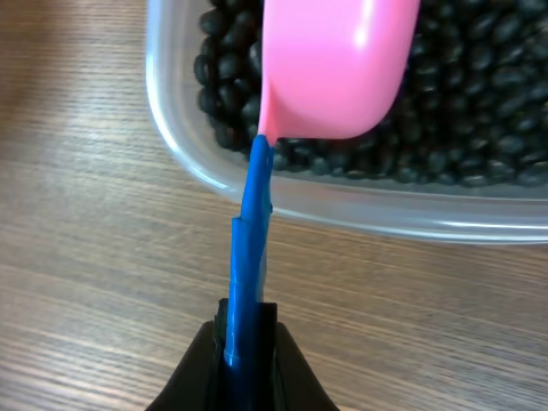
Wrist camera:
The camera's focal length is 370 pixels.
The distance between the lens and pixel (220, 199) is 18.8 centimetres.
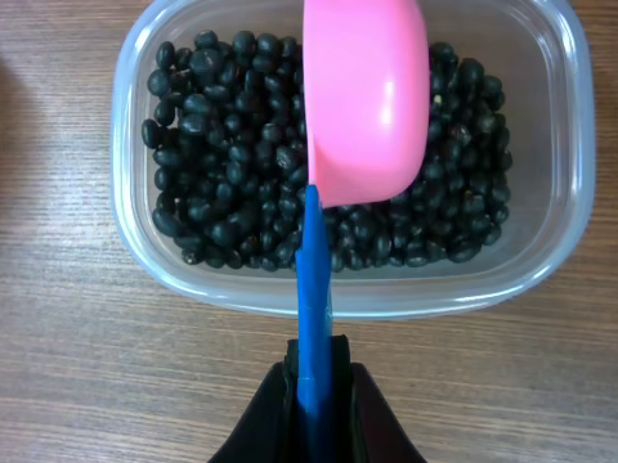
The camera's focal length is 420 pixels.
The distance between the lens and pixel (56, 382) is 22.4 centimetres.
